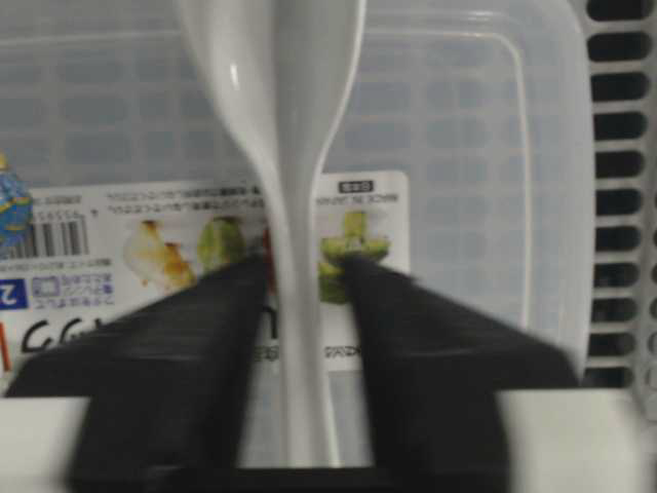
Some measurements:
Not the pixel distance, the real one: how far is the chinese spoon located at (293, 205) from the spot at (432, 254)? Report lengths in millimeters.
That's roughly 38 mm.

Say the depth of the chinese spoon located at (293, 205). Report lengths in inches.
6.7 in.

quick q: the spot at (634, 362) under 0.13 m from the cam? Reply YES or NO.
NO.

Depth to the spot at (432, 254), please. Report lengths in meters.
Somewhere near 0.170 m.

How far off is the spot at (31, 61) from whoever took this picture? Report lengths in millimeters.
That's 158 mm.

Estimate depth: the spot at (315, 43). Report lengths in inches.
That's 6.4 in.

